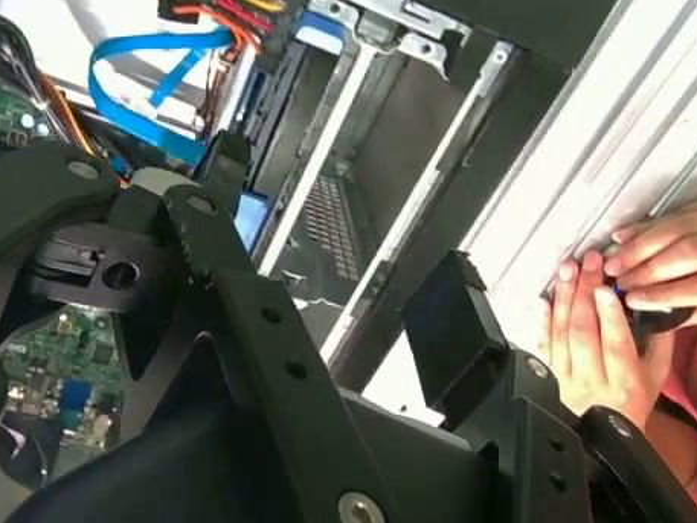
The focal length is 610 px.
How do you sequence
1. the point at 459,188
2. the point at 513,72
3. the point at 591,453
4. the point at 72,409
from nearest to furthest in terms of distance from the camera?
the point at 591,453, the point at 513,72, the point at 459,188, the point at 72,409

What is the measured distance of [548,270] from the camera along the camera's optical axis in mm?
492

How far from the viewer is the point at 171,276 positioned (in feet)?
0.342

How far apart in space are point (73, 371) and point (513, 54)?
0.409 metres

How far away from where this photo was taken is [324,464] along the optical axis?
69 mm

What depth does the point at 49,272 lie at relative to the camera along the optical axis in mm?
95

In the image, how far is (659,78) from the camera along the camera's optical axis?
0.409 m

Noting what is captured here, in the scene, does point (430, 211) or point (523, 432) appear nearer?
point (523, 432)

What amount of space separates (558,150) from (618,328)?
0.461ft

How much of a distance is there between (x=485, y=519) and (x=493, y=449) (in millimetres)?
18

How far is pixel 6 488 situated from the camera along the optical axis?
0.209 feet

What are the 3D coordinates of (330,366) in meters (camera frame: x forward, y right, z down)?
(0.284, -0.009, 0.049)

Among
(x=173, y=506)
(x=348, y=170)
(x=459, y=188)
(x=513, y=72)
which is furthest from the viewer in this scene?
(x=348, y=170)

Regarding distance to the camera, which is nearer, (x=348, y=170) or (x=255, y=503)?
(x=255, y=503)

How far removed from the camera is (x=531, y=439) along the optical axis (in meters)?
0.095

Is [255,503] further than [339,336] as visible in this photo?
No

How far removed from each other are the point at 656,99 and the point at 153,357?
0.416 metres

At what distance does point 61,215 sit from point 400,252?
174 mm

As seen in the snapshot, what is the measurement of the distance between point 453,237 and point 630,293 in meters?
0.267

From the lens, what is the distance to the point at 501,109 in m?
0.217

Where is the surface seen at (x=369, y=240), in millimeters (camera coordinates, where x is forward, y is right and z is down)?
(334, 11, -12)

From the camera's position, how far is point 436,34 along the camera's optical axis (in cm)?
20.4

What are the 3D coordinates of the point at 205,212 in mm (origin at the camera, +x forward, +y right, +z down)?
(111, -27, -9)
